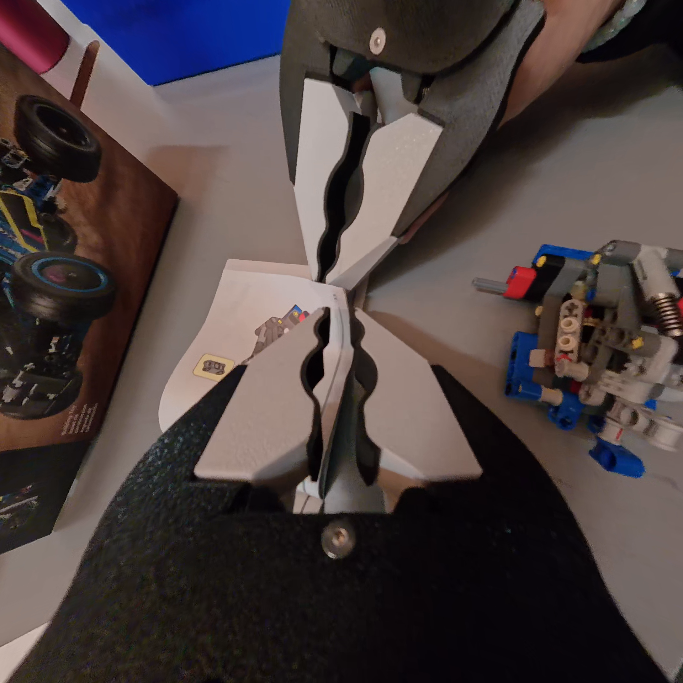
estimated depth of the point at (19,132):
13.7 cm
depth reading for the point at (74,326):
17.4 cm
straight-line distance the point at (74,326) to the point at (293,145):
16.7 cm
the point at (436,272) z distance from camera:
16.6 cm
the point at (293,145) observed depth:
13.0 cm
the point at (19,132) distance from the point at (436,272):
22.0 cm
dist the point at (494,422) to the point at (30,460):
24.6 cm
distance camera to the point at (30,460):
16.8 cm
